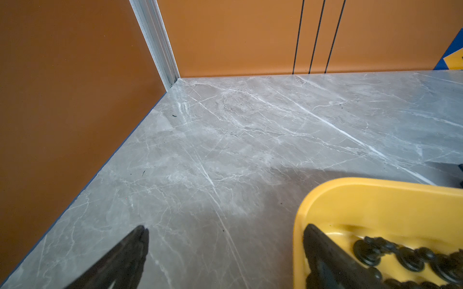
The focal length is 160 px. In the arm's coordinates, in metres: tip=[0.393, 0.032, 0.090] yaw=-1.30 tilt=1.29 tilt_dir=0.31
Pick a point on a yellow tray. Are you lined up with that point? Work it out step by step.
Yellow tray: at (412, 214)
Where the gripper would land if it went straight down: (235, 268)
Gap right in the picture: about 0.137 m
Gap up in the picture: about 0.019 m
Picture right, in the arm's axes = (cos(yaw), sin(yaw)) = (cos(-1.30), sin(-1.30)) = (0.267, -0.964)
Picture up, in the arm's axes = (-sin(yaw), cos(yaw)) = (0.964, 0.267)
Move = gap right * picture right + gap up * picture up = 0.137 * (0.267, -0.964) + 0.019 * (0.964, 0.267) = (0.055, -0.127) m
Goal = tip + move = (0.393, 0.032) + (0.055, -0.127) = (0.448, -0.095) m
Distance to move = sqrt(0.055^2 + (-0.127)^2) = 0.138 m
Lined up (within 0.02 m)? 0.138 >= 0.02, so no
